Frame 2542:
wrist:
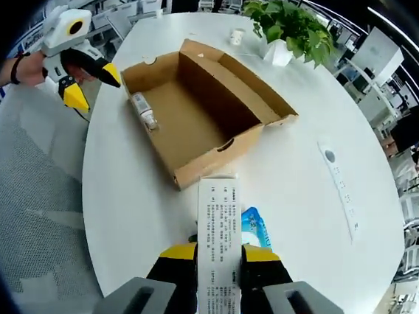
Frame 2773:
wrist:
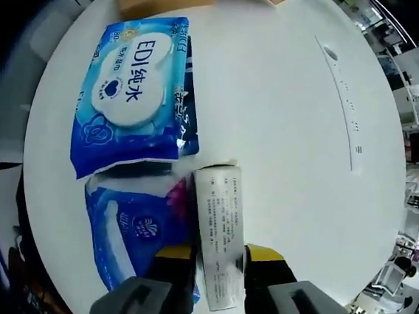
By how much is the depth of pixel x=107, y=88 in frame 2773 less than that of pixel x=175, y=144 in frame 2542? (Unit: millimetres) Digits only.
189
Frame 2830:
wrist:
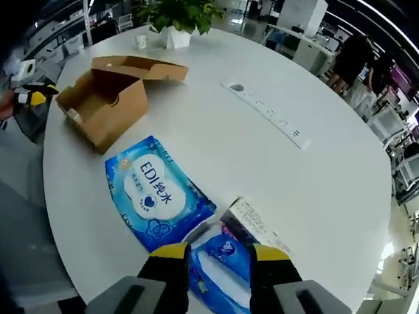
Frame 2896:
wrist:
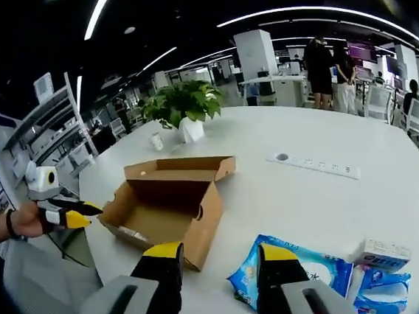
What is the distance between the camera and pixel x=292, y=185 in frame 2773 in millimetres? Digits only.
159
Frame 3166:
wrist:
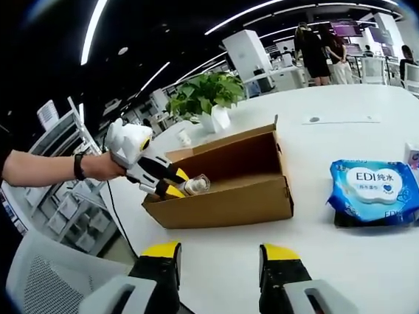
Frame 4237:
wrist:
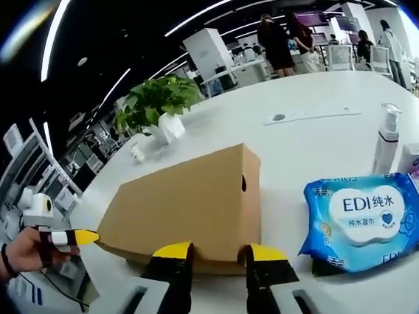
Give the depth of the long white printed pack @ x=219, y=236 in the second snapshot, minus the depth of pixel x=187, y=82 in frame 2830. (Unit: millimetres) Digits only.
-339
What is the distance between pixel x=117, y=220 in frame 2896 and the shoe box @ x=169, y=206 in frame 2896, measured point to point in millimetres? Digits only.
167
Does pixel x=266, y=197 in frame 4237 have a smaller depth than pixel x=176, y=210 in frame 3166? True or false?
true
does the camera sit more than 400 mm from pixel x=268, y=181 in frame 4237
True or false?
false
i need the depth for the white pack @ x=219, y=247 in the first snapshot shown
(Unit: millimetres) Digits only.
82
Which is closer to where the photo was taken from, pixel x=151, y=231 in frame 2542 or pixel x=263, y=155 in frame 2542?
pixel x=151, y=231 in frame 2542
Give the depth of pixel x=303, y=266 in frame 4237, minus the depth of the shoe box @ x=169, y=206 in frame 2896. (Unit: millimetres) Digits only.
-275
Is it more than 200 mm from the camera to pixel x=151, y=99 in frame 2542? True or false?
true
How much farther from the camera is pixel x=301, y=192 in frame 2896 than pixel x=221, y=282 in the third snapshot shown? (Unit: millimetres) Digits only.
179
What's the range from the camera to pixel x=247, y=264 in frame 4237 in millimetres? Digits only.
78
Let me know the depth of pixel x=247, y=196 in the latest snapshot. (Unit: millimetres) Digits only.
136
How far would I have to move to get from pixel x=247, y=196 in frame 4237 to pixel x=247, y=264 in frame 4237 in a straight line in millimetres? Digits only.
66
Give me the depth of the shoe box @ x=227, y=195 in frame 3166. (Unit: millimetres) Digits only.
220
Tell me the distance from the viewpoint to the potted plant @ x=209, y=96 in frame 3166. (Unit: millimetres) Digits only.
660
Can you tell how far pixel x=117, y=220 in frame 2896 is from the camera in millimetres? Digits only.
361
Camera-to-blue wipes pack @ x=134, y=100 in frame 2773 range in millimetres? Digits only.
110
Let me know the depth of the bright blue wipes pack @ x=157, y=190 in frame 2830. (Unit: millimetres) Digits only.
207
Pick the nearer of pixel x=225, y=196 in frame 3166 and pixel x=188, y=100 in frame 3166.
pixel x=225, y=196 in frame 3166
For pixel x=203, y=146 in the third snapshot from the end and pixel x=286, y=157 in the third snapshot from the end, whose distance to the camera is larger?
pixel x=203, y=146 in the third snapshot from the end
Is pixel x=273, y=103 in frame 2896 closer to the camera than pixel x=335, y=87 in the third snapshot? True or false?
false
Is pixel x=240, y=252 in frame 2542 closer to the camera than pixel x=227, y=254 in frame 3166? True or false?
true
